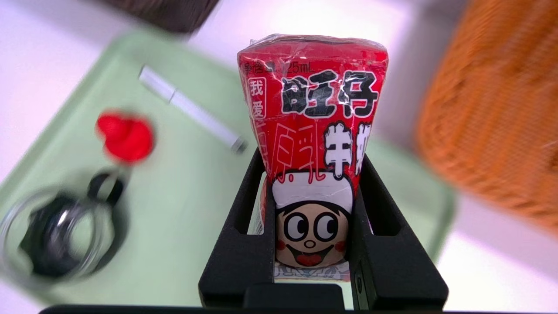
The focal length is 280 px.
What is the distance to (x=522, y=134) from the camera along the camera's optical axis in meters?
0.273

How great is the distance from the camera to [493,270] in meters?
0.250

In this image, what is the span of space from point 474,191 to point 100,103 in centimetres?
34.5

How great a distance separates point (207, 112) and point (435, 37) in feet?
0.863

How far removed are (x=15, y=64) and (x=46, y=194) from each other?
0.160 m

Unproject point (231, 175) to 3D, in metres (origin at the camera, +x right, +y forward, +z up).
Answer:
(-0.048, 0.273, -0.016)

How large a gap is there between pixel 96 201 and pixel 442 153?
280 millimetres

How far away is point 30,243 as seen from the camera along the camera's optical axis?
0.772 feet

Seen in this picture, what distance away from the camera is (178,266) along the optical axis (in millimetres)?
254

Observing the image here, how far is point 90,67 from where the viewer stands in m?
0.310

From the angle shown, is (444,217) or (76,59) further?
(76,59)

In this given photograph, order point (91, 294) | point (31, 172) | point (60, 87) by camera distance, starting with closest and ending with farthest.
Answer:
1. point (91, 294)
2. point (31, 172)
3. point (60, 87)

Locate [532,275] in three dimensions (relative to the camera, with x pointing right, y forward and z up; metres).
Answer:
(0.223, 0.249, -0.104)

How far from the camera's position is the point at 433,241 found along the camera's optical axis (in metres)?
0.254

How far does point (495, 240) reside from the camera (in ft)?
0.842

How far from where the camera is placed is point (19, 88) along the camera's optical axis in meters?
0.304

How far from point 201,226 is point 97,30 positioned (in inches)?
10.10

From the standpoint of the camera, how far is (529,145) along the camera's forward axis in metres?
0.271

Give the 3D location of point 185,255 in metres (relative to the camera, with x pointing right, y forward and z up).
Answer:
(-0.086, 0.256, -0.088)

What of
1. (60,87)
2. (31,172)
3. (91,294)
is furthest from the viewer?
(60,87)

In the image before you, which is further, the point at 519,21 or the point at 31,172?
the point at 31,172

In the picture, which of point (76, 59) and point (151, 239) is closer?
point (151, 239)

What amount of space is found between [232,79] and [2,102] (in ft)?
0.811
